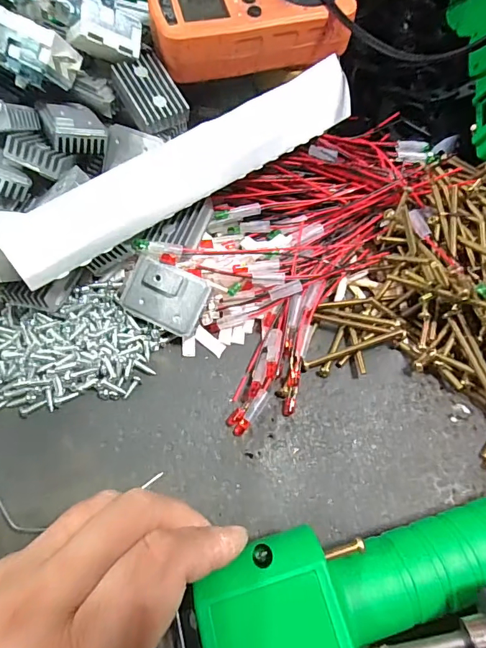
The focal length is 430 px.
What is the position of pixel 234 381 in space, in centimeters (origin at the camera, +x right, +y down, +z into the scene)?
(-0.5, 3.2, 23.7)

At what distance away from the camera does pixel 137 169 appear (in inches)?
9.01

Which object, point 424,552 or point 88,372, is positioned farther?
point 88,372

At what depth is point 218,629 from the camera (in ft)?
0.48

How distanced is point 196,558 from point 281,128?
233 mm

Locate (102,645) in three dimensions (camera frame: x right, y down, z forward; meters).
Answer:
(-0.040, 0.090, 0.121)

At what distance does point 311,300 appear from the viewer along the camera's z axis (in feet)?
0.80

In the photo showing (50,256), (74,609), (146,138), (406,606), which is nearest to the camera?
(74,609)

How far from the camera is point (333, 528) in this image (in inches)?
8.05

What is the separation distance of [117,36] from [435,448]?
0.29 meters

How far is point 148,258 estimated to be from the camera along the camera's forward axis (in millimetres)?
235

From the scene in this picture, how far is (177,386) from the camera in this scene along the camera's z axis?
23.5 cm

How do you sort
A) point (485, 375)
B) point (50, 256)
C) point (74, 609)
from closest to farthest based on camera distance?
point (74, 609), point (50, 256), point (485, 375)

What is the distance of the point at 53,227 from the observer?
210mm

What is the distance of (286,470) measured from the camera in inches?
8.56

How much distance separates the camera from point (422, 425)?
0.736ft

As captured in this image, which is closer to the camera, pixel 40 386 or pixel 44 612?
pixel 44 612

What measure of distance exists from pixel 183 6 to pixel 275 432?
0.853 ft

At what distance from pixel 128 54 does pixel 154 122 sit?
1.65 inches

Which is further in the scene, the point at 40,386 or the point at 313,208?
the point at 313,208

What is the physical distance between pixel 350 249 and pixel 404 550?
16.1cm

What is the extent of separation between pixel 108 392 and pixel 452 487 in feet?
0.59

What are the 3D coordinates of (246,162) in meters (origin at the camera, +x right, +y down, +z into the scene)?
(0.002, -0.094, 0.250)
